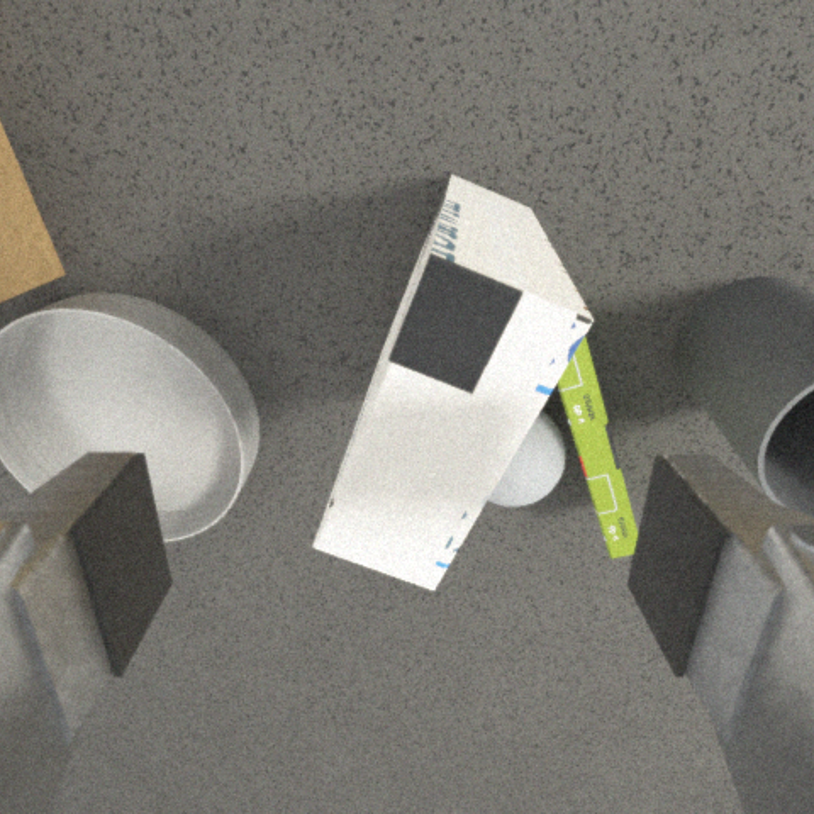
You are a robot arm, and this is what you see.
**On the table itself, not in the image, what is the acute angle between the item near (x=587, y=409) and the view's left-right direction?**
about 68°

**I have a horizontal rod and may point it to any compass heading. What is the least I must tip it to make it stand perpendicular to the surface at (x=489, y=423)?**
about 90°

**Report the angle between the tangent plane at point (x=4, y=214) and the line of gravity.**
about 0°

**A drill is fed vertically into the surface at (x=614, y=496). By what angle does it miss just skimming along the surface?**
about 90°

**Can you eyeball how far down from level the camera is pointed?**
about 61°

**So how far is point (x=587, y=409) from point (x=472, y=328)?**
about 0.11 metres

